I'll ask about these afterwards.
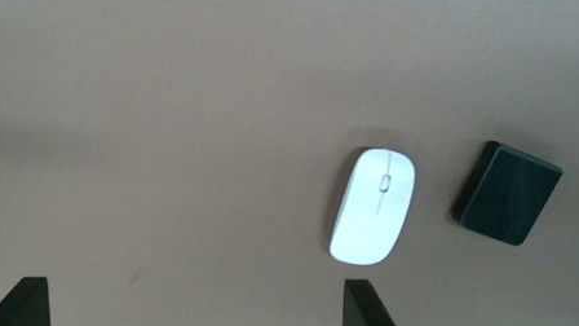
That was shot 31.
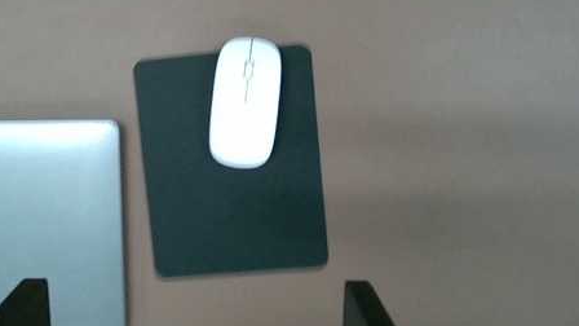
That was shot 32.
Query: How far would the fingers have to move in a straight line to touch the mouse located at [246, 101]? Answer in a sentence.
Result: The mouse located at [246, 101] is 27.6 cm away.
